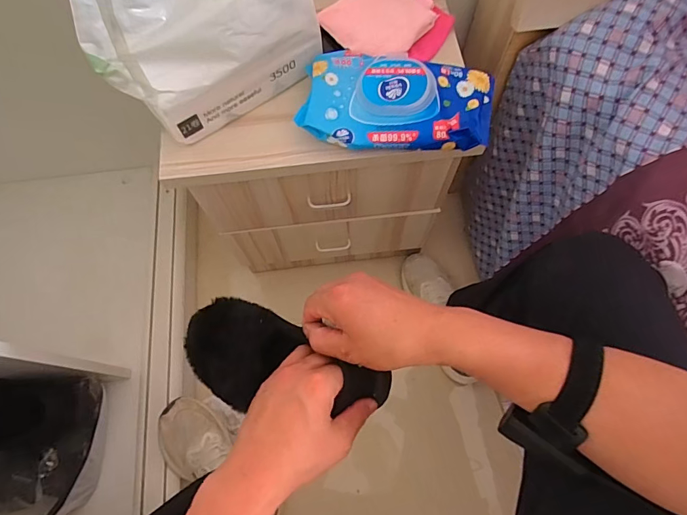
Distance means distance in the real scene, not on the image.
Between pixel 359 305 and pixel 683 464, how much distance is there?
0.243 m

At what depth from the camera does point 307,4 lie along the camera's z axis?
0.504 m

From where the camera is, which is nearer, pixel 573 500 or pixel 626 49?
pixel 573 500

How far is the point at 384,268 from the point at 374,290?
2.054 feet

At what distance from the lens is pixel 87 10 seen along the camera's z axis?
39.7 cm

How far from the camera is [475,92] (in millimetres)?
537

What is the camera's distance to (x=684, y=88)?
51.0 centimetres

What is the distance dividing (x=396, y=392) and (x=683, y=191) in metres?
1.043

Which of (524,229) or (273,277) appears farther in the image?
(273,277)

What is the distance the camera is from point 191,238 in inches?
37.91

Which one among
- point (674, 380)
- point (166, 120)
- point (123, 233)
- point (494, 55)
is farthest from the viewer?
point (123, 233)

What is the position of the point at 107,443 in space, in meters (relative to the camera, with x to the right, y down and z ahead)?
(-0.444, 0.349, 0.780)

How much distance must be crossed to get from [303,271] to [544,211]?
22.62 inches

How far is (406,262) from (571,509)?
62.0 cm

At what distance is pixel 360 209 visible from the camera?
28.00 inches

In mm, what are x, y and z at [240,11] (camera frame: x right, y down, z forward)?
(-113, -269, 453)

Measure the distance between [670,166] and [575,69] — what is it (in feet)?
0.578

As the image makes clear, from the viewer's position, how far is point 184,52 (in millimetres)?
471

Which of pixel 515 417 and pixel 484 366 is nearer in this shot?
pixel 484 366

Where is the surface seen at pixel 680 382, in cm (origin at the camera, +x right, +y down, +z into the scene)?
(23.6, 8.7, 29.1)

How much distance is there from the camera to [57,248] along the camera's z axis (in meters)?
0.917

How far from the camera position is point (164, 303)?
877 millimetres

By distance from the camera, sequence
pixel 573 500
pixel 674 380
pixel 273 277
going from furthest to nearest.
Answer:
pixel 273 277 → pixel 573 500 → pixel 674 380
